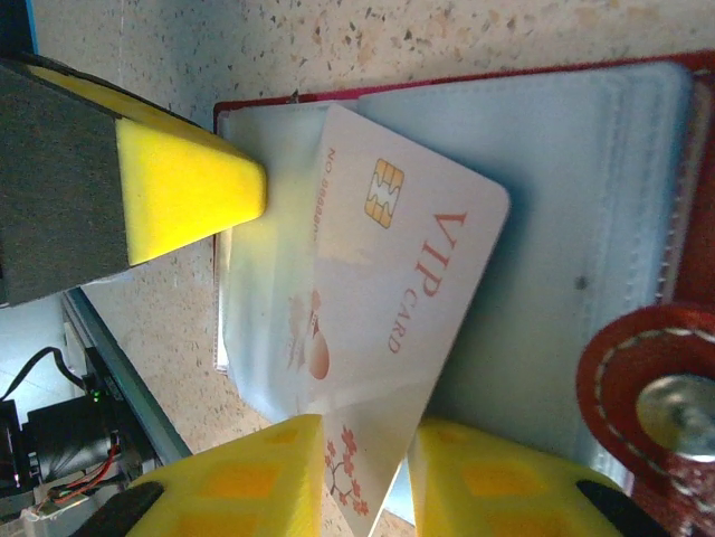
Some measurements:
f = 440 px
Of the surface at (194, 360) and the surface at (254, 375), the camera is farther from the surface at (194, 360).
In this image, the depth of the surface at (257, 445) is roughly eight centimetres.
The surface at (248, 79) is at a depth of fourteen centimetres.
As far as I can tell, the surface at (254, 225) is fourteen centimetres from the camera.
As far as I can tell, the surface at (504, 40) is eight centimetres from the camera.
From where the picture was taken, the surface at (261, 169) is about thirteen centimetres away.
The surface at (504, 40) and the surface at (261, 169) sit about seven centimetres from each other.
Measured point to point, the surface at (254, 225) and the surface at (257, 445) are eight centimetres apart.
